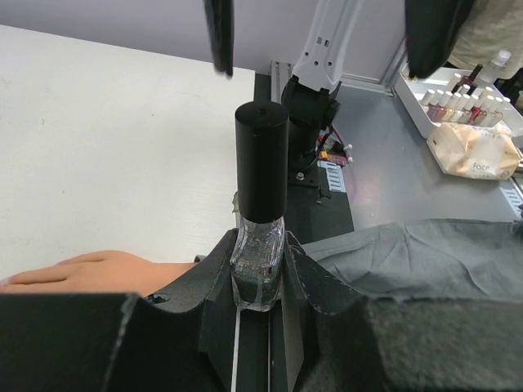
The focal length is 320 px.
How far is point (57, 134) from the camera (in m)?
0.509
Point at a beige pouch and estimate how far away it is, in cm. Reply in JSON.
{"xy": [474, 150], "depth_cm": 59.6}
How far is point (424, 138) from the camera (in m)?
0.691
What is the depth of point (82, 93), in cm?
58.2
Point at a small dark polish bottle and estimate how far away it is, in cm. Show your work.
Position in the image: (259, 261)
Opposite edges: (238, 205), (284, 206)
Size in the image = sqrt((284 - 238)**2 + (206 - 205)**2) = 46 px
Actual size ~ 1.6 cm
Depth = focal length * actual size / size in the image = 320 * 1.6 / 46 = 11.1 cm
